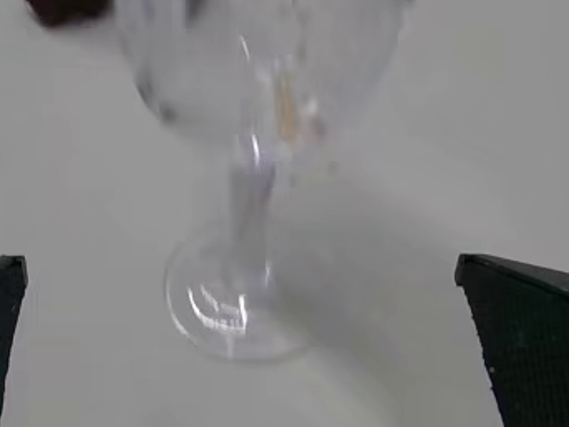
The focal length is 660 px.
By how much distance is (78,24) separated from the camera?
37.0 centimetres

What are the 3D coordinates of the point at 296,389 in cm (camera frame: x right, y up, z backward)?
(0.4, -6.2, -23.2)

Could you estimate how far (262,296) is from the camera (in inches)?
10.01

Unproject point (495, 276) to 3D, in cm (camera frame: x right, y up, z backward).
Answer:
(3.0, -0.9, -9.9)

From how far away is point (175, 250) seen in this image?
265mm

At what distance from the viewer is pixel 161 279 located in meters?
0.26

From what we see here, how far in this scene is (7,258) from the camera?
3.70 inches

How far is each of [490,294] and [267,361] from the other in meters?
0.15

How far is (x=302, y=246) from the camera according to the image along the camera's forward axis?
26.9cm

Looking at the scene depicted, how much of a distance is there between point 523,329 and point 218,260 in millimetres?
180

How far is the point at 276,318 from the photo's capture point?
0.25 meters

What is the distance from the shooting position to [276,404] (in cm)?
22.9

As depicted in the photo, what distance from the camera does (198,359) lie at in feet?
0.78

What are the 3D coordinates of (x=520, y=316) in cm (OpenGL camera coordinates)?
(3.1, -1.4, -9.2)
